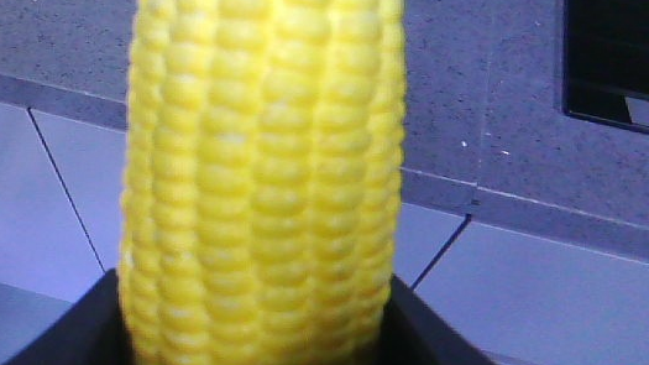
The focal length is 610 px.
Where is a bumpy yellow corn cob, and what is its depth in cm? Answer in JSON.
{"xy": [260, 201], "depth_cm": 8.7}
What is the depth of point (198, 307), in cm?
9.1
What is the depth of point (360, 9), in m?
0.09
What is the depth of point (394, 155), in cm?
9.8
